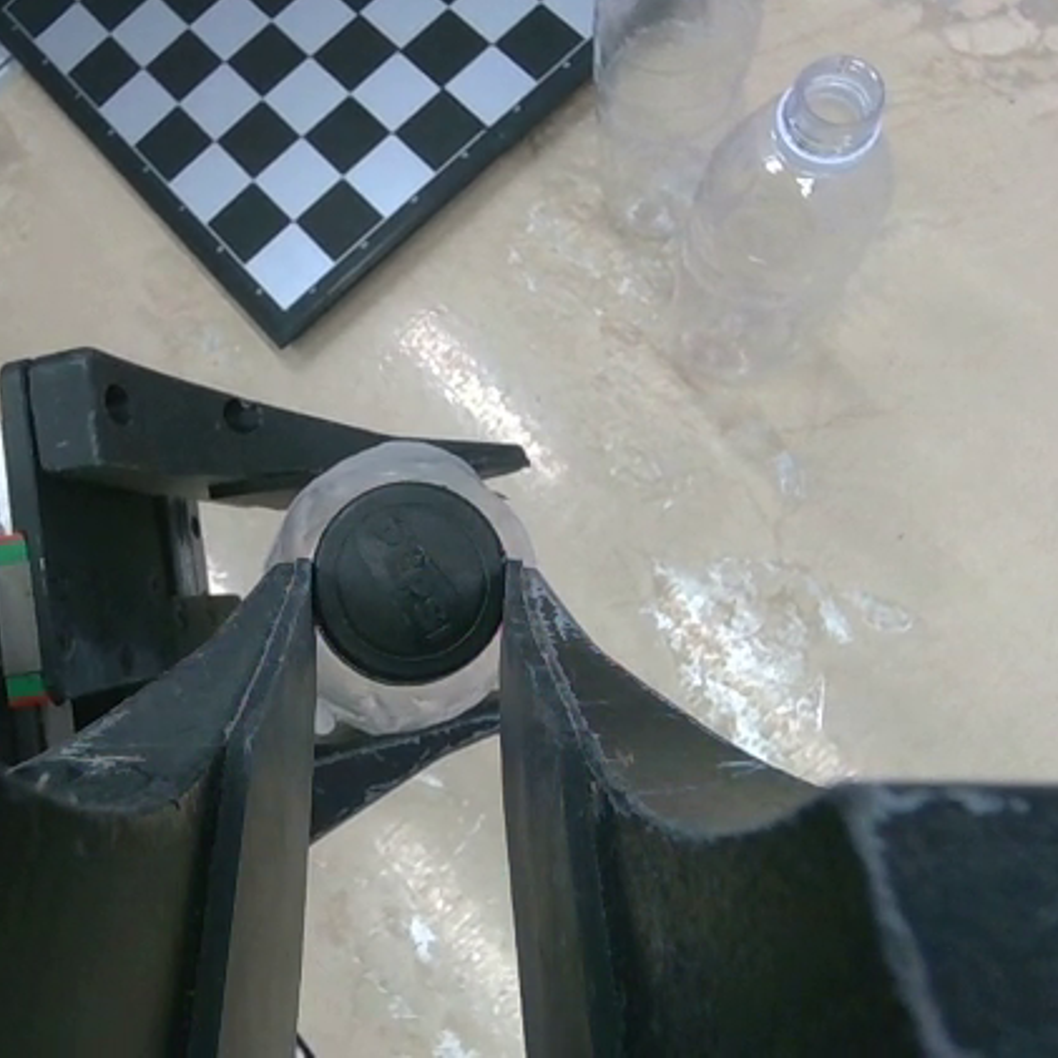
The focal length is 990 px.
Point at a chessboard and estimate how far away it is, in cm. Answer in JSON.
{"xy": [302, 41], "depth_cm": 54.9}
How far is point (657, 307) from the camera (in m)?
0.500
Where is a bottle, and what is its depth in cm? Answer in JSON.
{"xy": [792, 197], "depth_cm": 32.1}
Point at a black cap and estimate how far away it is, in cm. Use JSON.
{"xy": [408, 556], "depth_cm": 14.4}
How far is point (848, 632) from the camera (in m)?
0.448
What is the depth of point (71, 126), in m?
0.587
